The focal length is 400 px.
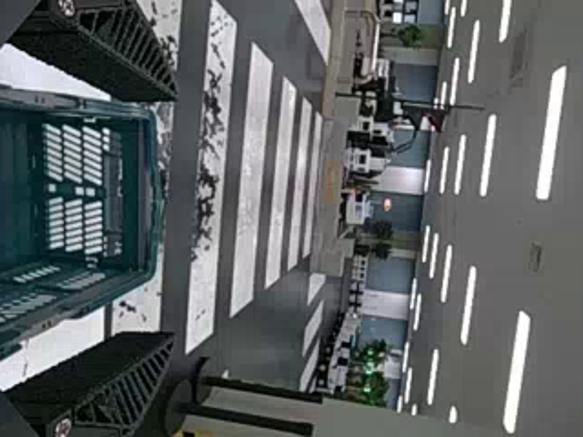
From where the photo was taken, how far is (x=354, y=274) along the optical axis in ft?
46.25

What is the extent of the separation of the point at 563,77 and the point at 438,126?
2.61 meters

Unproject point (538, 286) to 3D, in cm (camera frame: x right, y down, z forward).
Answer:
(233.7, 65.0, 353.4)

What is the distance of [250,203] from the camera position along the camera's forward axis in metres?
3.49

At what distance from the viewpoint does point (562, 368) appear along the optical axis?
290.0 centimetres

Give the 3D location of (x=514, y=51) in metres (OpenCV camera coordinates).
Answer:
(3.053, -2.290, 5.114)

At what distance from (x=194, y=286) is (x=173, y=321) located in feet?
0.91

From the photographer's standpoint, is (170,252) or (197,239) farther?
(197,239)

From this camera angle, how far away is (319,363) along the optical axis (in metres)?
8.86

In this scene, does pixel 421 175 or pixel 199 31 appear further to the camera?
pixel 421 175

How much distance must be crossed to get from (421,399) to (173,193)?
343.92 inches

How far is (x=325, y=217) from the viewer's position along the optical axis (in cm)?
694.7

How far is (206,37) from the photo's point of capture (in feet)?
7.92

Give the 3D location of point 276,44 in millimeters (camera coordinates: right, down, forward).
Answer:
(-136, -1604, 3644)

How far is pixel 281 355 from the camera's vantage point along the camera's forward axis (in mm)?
5260

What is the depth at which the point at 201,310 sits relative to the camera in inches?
109.32

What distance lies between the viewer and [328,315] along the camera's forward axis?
32.202 ft

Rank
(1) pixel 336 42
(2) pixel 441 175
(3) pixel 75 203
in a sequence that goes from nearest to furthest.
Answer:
(3) pixel 75 203
(1) pixel 336 42
(2) pixel 441 175

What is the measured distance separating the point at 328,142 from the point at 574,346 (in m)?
4.93

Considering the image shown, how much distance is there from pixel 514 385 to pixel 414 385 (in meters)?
7.20

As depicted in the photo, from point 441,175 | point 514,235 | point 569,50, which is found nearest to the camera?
point 569,50

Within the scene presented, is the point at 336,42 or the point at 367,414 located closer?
the point at 367,414

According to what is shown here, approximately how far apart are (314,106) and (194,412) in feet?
14.05
